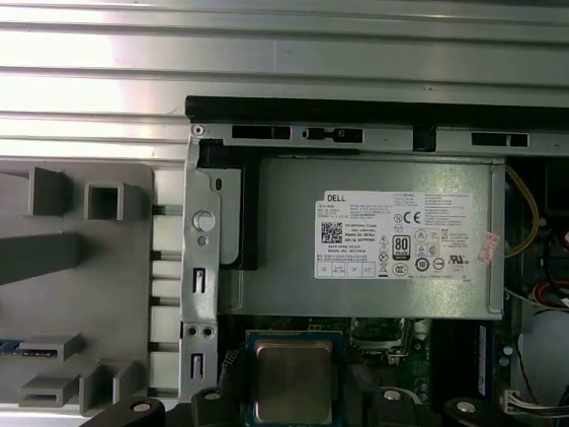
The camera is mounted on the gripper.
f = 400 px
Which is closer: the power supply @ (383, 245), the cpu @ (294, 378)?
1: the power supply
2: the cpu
2: the cpu
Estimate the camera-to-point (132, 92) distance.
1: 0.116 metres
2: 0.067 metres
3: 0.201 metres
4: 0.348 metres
4: 0.348 metres
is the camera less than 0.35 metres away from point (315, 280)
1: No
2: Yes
2: Yes
